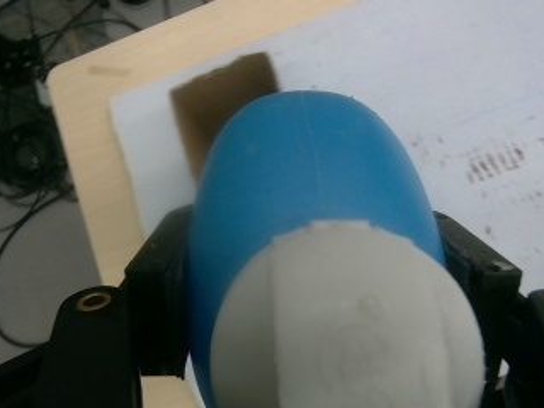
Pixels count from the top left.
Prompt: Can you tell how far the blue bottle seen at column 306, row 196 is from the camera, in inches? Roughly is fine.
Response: 3 inches

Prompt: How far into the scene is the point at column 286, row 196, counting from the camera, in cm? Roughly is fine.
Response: 7 centimetres

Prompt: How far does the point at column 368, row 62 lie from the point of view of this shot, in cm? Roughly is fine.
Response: 49 centimetres

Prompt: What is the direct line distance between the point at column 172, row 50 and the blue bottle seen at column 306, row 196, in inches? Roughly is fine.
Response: 20 inches

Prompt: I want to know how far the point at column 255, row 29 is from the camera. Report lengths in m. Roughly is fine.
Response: 0.51 metres

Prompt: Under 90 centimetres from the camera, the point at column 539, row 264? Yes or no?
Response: yes

